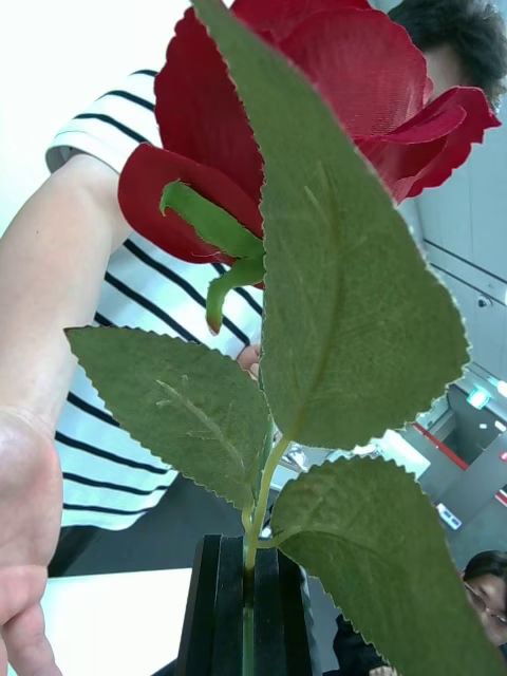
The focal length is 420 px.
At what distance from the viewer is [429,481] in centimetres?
483.6

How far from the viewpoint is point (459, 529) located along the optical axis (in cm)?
464.2

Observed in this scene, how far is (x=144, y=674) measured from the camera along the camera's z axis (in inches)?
21.71

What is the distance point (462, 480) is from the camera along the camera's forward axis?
479.2 cm

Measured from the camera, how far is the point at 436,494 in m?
4.782

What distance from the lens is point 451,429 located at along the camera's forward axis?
5062 millimetres

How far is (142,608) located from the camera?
65.0 centimetres

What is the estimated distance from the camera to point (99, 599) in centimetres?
60.0

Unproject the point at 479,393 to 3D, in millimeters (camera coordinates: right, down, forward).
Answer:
(2846, 690, 5140)

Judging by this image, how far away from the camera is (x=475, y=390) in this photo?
5157 millimetres
